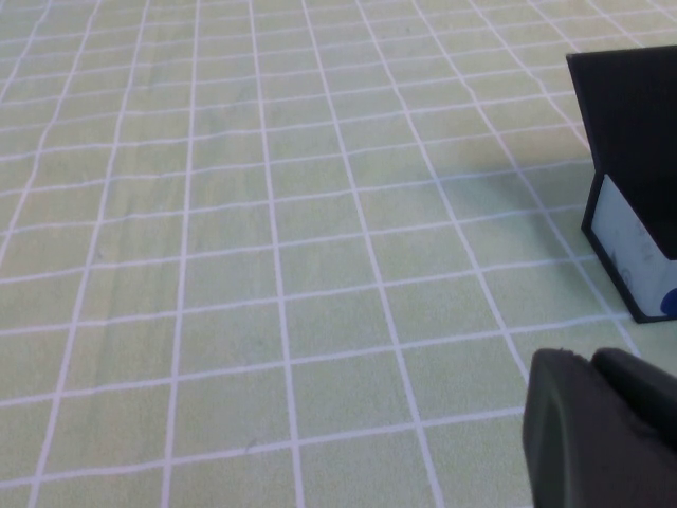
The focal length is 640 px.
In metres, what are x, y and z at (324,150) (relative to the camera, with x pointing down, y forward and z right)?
(-0.070, 0.400, -0.006)

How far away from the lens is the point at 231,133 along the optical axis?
1.389 feet

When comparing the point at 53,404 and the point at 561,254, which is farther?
the point at 561,254

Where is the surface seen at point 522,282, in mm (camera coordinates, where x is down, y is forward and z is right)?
(9, 303, 89)

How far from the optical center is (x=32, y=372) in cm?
28.5

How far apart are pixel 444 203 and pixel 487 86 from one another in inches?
5.33

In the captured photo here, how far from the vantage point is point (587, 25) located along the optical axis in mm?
500

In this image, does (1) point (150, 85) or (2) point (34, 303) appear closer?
(2) point (34, 303)

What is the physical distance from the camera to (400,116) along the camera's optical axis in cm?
42.3

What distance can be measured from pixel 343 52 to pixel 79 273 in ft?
0.910

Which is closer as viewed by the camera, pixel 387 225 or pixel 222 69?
pixel 387 225

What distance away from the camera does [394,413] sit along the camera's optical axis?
25.5 centimetres

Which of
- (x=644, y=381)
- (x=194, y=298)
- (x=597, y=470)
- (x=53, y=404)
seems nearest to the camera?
(x=597, y=470)

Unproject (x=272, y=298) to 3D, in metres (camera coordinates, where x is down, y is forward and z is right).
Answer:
(0.018, 0.307, -0.030)

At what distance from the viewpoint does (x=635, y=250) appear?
27.9 cm

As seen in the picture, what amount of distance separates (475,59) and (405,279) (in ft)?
0.780

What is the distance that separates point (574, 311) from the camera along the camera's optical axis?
28.7 centimetres

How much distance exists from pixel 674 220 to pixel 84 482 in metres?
0.270

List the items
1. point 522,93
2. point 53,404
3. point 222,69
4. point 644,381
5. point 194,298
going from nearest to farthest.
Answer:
1. point 644,381
2. point 53,404
3. point 194,298
4. point 522,93
5. point 222,69

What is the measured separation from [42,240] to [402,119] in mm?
231

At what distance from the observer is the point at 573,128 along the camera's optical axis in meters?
0.396

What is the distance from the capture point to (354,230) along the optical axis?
1.117ft

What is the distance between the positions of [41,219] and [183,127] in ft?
0.374
